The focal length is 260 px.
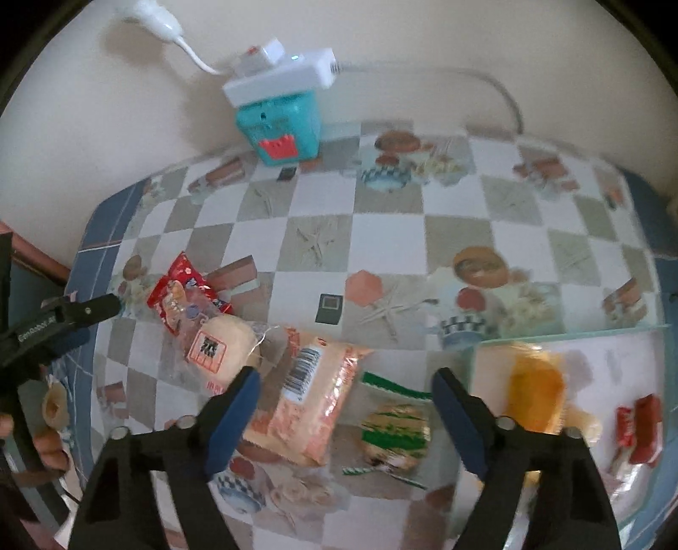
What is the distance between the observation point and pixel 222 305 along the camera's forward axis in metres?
0.222

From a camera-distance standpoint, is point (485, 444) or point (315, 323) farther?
point (315, 323)

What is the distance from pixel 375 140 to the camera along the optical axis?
0.269 metres

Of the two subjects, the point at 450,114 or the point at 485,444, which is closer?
the point at 485,444

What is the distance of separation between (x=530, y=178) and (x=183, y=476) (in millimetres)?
361

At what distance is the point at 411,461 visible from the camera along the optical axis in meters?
0.148

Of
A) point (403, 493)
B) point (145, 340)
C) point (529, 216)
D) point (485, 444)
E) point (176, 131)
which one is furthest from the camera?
point (176, 131)

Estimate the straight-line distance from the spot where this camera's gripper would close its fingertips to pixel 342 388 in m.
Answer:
0.046

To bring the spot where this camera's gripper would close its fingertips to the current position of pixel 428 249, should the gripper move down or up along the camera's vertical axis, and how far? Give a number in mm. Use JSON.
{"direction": "up", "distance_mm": 78}

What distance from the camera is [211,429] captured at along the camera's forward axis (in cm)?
6.8

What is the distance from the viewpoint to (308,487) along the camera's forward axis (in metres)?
0.170

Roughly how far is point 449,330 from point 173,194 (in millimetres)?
408

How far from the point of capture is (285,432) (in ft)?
0.497

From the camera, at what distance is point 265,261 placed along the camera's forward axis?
23.9 centimetres

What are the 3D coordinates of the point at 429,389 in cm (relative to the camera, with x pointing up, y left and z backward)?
(-6.8, -6.5, -18.0)

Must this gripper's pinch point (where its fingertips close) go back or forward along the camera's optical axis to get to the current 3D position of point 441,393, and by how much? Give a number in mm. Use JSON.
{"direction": "back", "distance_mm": 34}

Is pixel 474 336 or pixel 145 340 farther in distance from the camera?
pixel 145 340

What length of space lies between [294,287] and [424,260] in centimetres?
11.4

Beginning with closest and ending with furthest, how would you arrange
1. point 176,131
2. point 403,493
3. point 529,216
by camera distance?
1. point 403,493
2. point 529,216
3. point 176,131

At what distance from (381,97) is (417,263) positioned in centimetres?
21.6

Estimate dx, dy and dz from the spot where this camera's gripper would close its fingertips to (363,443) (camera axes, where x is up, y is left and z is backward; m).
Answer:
(-0.062, -0.012, -0.028)

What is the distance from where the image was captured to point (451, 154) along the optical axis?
0.802 ft

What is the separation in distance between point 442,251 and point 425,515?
0.224m

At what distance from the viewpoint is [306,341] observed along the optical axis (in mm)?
176

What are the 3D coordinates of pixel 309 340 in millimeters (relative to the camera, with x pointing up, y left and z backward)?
(-29, 24, -176)

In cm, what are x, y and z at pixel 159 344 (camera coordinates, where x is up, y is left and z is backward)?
(-5.2, 20.6, -23.5)

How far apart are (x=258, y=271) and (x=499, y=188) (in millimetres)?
262
